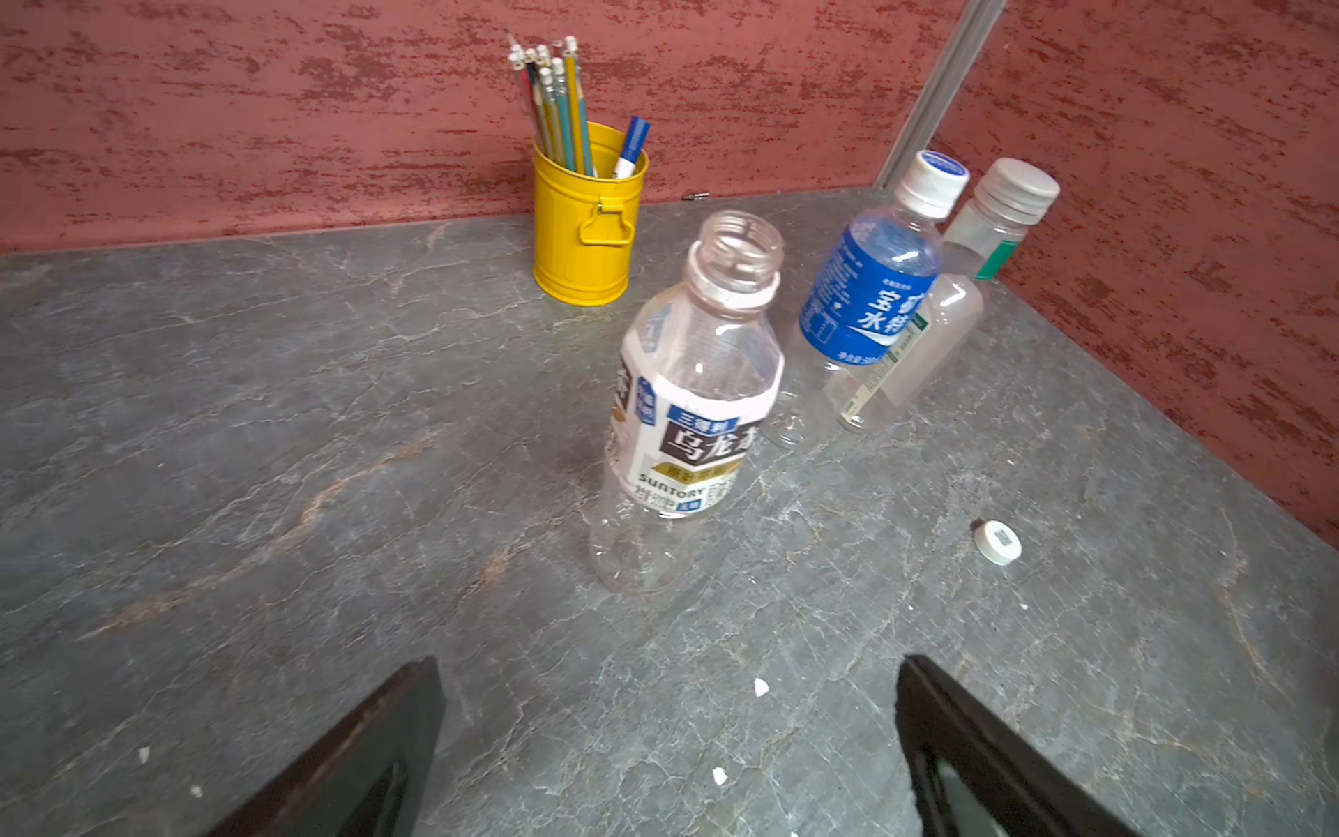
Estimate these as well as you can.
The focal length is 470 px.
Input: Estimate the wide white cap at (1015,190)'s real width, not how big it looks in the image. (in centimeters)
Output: 4.1
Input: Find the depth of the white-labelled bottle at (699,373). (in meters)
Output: 0.163
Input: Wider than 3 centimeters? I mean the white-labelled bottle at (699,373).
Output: Yes
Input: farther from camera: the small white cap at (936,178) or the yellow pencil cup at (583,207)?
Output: yellow pencil cup
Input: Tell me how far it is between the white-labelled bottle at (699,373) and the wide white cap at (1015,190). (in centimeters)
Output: 25.2
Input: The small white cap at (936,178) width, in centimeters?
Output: 2.9
